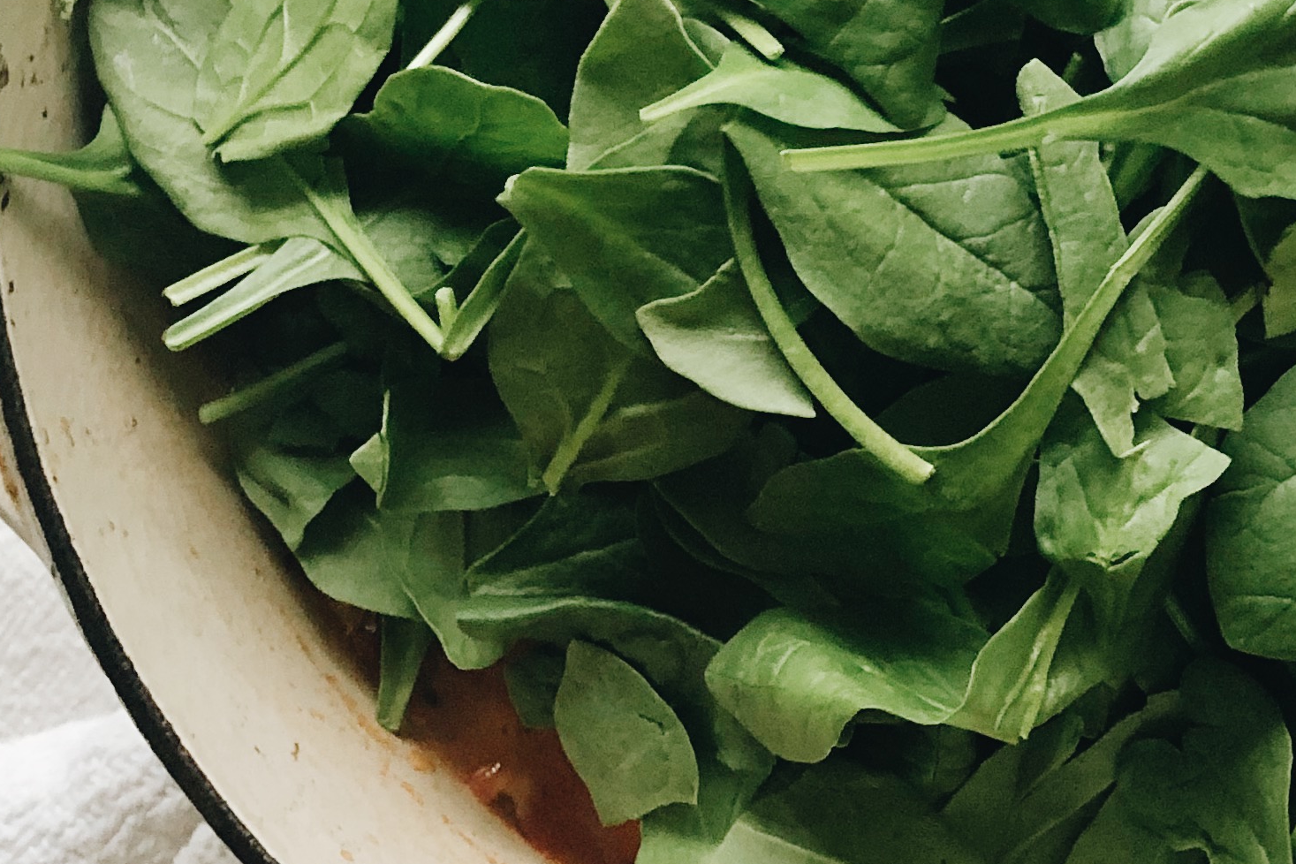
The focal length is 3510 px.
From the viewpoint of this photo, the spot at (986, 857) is 44 centimetres away.
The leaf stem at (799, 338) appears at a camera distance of 41 centimetres.
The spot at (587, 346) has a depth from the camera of 42 centimetres.
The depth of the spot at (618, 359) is 42 centimetres.
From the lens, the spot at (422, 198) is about 43 centimetres away.
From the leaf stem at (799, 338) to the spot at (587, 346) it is 3 centimetres.
